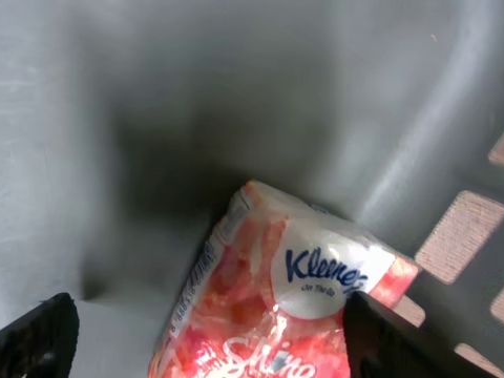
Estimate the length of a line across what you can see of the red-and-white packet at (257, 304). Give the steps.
Actual size ≈ 4.8 cm
Opposite edges: (192, 272), (345, 348)
Size in the image = sqrt((345 - 192)^2 + (348 - 272)^2) = 171 px
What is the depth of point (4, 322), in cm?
10.2
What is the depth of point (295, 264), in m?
0.085
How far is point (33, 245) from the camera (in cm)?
9.6
